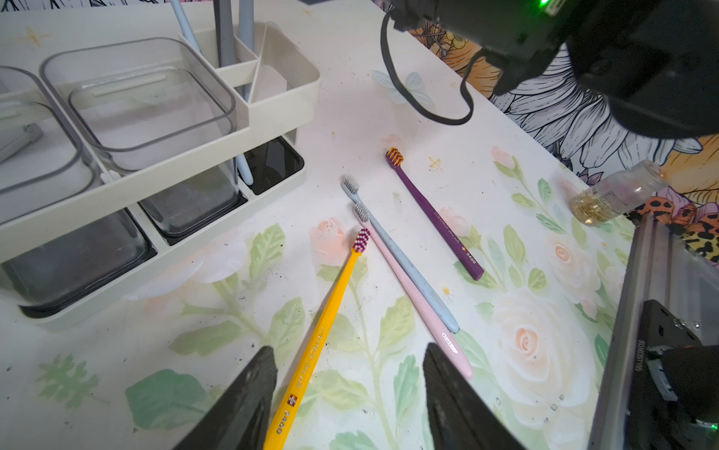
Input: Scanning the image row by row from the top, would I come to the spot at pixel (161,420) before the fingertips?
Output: No.
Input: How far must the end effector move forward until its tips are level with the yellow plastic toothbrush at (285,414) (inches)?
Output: Approximately 1.4 inches.
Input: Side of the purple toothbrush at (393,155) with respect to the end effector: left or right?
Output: Right.
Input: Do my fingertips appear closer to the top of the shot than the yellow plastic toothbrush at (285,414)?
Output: Yes.
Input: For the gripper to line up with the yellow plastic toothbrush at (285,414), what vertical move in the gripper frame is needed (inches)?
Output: Down: 4.0 inches.
